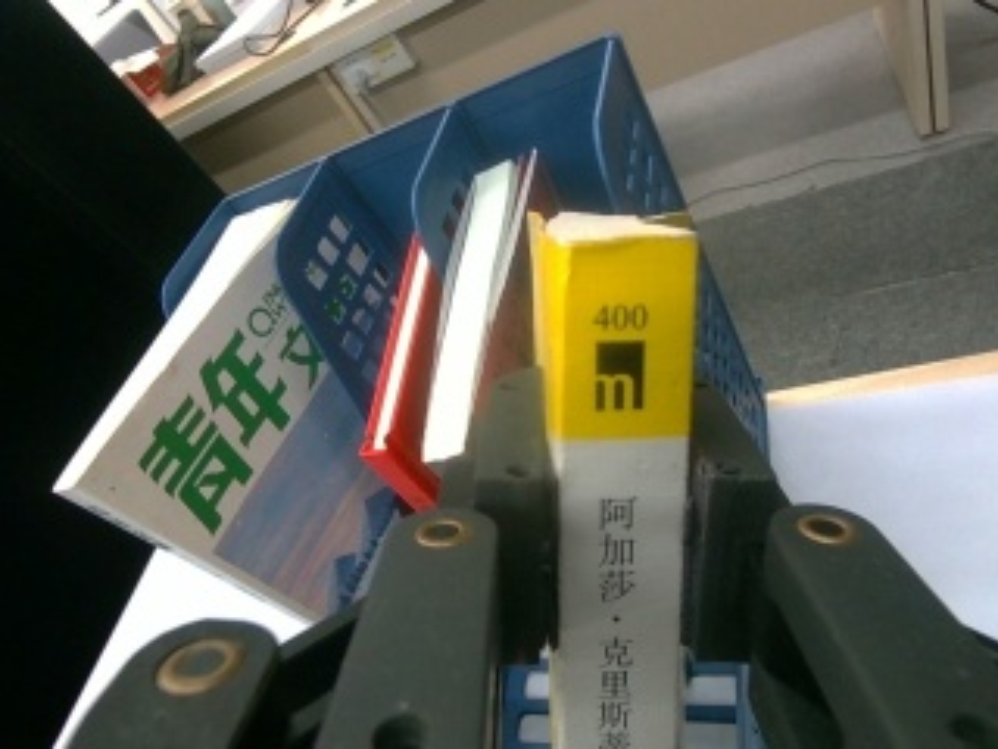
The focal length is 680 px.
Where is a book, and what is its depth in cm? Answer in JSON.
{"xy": [216, 463], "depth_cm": 33.6}
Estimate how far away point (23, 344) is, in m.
1.336
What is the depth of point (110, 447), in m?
0.298
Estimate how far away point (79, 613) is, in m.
1.376
